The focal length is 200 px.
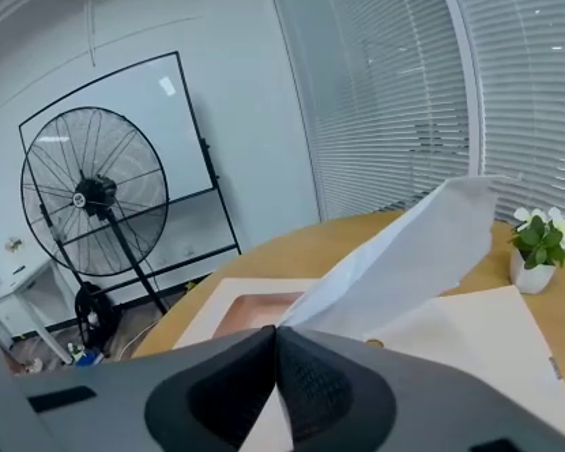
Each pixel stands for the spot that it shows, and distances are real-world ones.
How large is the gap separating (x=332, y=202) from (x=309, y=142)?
48.5cm

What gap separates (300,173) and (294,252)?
4.580 feet

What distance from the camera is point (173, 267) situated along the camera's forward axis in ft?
4.664

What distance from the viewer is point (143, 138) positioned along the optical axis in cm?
83.0

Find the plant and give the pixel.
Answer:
[539, 244]

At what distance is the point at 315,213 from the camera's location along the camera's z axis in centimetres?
186.7

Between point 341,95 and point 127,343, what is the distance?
2.226 m

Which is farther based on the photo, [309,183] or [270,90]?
[309,183]

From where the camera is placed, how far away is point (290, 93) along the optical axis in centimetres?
142.7

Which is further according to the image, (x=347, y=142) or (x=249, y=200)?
(x=249, y=200)

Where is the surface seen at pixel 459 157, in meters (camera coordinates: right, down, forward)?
(0.601, -0.229, 0.559)

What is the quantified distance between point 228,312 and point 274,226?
5.327 feet

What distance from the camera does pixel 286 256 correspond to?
53.7cm

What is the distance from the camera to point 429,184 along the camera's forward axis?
2.332 feet

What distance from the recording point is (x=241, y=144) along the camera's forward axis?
160.2cm

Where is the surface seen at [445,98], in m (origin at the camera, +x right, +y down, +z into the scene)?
(0.550, -0.420, 0.521)

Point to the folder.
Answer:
(490, 336)

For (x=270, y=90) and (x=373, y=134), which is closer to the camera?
(x=373, y=134)

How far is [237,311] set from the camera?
0.319 m
